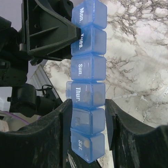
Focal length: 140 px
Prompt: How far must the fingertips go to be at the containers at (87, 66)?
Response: 38 millimeters.

